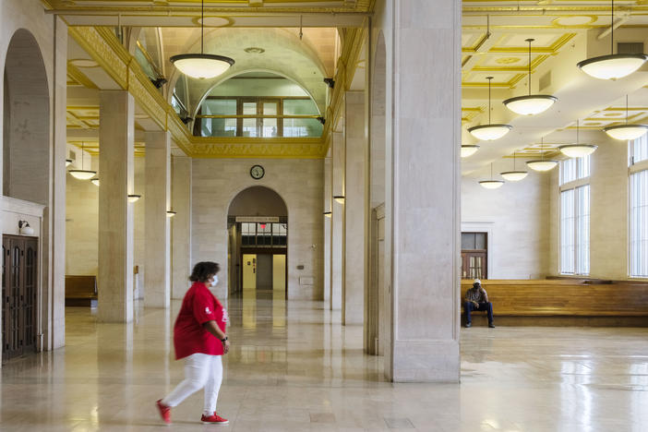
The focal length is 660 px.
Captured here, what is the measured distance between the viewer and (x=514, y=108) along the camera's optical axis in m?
12.8

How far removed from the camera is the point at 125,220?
604 inches

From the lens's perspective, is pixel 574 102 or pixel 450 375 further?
pixel 574 102

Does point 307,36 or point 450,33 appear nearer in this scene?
point 450,33

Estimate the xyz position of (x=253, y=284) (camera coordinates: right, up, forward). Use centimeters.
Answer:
(-330, -322, 3080)

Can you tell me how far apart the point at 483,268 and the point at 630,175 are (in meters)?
8.52

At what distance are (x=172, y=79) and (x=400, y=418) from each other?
16.5m

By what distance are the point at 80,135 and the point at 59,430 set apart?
18344mm

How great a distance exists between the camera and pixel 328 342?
11.6m

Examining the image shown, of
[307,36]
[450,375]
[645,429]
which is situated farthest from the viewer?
[307,36]

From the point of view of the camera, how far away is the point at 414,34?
8070mm

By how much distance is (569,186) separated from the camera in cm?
2598

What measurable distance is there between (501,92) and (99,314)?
37.2 feet

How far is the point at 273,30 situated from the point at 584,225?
13.5 meters

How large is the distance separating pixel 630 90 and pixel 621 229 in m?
8.84

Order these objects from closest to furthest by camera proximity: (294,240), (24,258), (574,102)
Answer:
(24,258)
(574,102)
(294,240)

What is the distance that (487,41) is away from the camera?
12.6 meters

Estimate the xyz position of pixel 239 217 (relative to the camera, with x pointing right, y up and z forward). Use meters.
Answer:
(-3.46, -0.06, 26.95)

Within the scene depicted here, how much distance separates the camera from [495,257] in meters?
28.1

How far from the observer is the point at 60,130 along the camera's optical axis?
11070 mm

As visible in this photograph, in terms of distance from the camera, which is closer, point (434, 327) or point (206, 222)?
point (434, 327)

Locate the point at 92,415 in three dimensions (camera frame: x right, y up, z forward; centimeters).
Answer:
(-215, -185, 611)

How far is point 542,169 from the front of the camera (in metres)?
21.9
